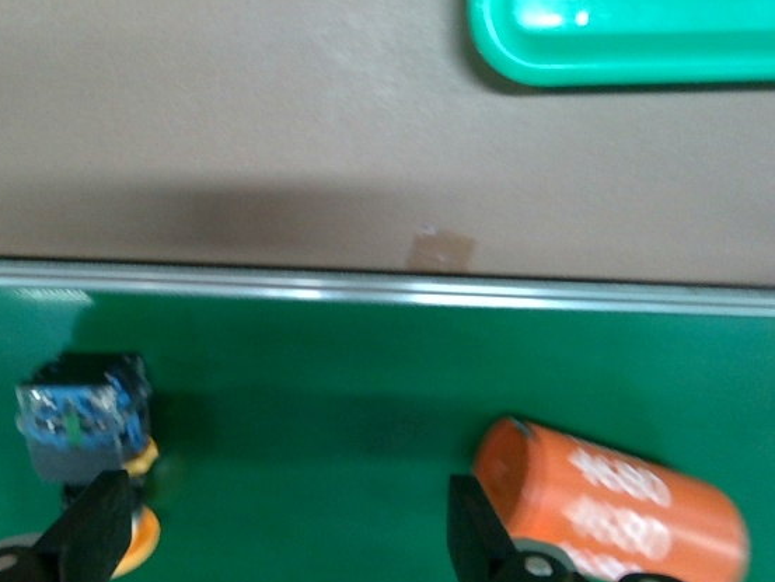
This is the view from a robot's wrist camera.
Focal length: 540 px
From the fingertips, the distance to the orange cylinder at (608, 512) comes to 125 millimetres.
